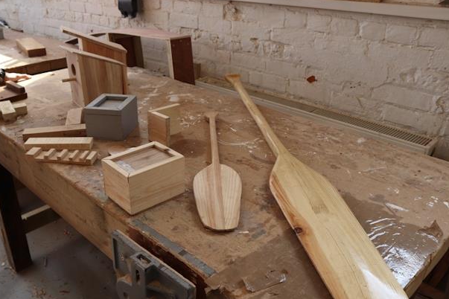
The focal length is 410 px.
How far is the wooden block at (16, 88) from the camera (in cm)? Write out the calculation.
Endpoints: (5, 83), (25, 92)
True size ≈ 9.6 cm
Apparent size = √((25 − 5)² + (92 − 83)²) = 22 px
Depth = focal length × true size / apparent size = 410 × 9.6 / 22 = 178.9 cm
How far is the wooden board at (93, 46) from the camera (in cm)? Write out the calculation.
Endpoints: (62, 32), (126, 53)
True size ≈ 29.3 cm
Apparent size = √((126 − 62)² + (53 − 32)²) = 67 px
Depth = focal length × true size / apparent size = 410 × 29.3 / 67 = 179.3 cm
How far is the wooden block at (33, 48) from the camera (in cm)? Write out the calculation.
Endpoints: (16, 47), (45, 47)
True size ≈ 19.3 cm
Apparent size = 45 − 16 = 29 px
Depth = focal length × true size / apparent size = 410 × 19.3 / 29 = 272.9 cm
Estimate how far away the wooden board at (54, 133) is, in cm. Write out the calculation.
Endpoints: (22, 134), (86, 129)
True size ≈ 21.6 cm
Apparent size = √((86 − 22)² + (134 − 129)²) = 64 px
Depth = focal length × true size / apparent size = 410 × 21.6 / 64 = 138.4 cm
